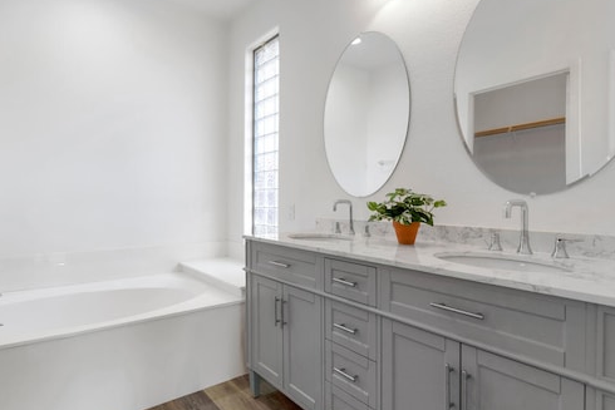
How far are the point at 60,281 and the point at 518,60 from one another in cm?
305

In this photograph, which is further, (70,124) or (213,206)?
(213,206)

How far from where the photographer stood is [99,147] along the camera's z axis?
8.51 feet

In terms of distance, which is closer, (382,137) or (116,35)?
(382,137)

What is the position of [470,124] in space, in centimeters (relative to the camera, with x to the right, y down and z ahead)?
(70, -35, 161)

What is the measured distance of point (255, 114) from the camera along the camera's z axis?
3155mm

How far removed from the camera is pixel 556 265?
1.21m

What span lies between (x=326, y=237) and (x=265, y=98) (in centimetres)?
155

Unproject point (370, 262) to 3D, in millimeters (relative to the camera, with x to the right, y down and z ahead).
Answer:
(230, 216, 1322)

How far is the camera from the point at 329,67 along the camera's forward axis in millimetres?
2286

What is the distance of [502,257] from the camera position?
4.51ft

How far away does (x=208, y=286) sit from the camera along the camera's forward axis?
8.51 feet

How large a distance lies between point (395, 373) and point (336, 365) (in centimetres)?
30

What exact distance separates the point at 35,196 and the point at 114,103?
3.00 ft

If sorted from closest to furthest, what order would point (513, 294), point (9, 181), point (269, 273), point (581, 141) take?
point (513, 294), point (581, 141), point (269, 273), point (9, 181)

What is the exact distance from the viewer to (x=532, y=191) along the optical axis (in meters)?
1.43

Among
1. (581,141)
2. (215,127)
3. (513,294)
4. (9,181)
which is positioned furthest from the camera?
(215,127)

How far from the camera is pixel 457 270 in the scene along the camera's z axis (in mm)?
1073

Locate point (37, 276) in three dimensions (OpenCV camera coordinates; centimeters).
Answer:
(-195, 51, 232)

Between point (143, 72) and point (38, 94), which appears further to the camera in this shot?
point (143, 72)

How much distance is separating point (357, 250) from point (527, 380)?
69cm

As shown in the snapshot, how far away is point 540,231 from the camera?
1413mm

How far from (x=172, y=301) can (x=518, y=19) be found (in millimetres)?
2625
